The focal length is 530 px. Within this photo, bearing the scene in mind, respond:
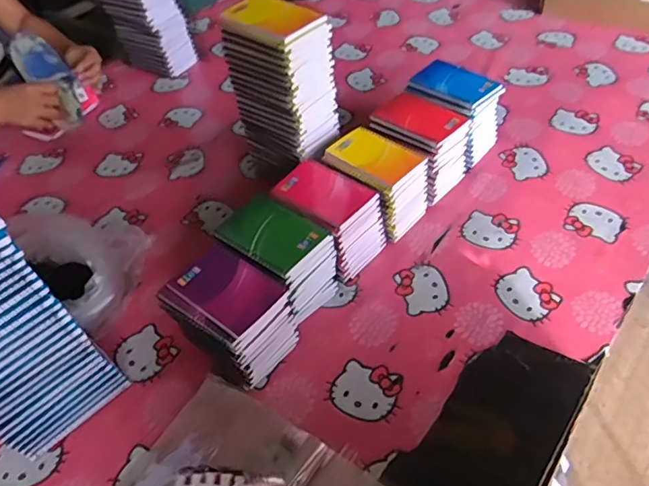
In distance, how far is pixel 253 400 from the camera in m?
0.653

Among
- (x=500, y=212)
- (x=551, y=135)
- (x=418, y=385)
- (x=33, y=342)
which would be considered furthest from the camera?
(x=551, y=135)

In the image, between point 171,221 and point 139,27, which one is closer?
point 171,221

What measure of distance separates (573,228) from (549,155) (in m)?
0.178

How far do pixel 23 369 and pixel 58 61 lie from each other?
2.305ft

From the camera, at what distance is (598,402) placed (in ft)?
4.954

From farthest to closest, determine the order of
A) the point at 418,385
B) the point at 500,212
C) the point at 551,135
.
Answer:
the point at 551,135 > the point at 500,212 > the point at 418,385

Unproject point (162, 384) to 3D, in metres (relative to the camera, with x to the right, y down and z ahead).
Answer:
(-0.205, 0.180, 0.684)

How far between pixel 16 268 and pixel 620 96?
1.040 m

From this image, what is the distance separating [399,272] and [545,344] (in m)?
0.220

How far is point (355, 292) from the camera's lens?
0.750 metres

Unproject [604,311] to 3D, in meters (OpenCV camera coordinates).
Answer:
(0.372, 0.092, 0.683)

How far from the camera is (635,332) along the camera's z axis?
1.695 metres

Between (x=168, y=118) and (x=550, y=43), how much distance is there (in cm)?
85.9

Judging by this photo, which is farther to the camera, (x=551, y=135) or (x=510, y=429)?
(x=551, y=135)

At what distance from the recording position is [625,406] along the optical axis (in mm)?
1507

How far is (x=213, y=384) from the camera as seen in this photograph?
0.671 meters

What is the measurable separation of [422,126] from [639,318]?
4.582ft

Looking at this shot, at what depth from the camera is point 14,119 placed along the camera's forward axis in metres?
1.016

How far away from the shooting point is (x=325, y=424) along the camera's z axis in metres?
0.618

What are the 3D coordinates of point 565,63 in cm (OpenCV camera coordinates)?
(51.4, -38.3, 110.1)

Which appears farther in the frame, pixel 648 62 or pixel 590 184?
pixel 648 62

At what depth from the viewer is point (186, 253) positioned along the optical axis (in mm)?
829
